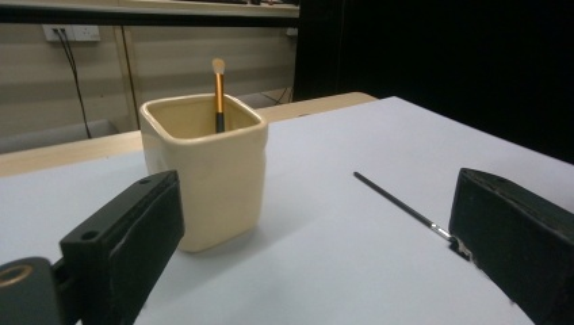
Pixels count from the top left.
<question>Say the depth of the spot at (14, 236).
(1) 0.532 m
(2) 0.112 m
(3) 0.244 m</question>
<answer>3</answer>
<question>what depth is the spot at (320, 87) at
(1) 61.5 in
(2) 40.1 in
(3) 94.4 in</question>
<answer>1</answer>
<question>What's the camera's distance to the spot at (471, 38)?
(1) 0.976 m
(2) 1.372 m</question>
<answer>1</answer>
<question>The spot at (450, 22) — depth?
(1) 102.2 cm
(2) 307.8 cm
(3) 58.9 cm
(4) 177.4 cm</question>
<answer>1</answer>
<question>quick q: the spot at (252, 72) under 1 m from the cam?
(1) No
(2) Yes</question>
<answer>1</answer>
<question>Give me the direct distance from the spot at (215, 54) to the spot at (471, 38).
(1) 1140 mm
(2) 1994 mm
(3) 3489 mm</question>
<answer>1</answer>
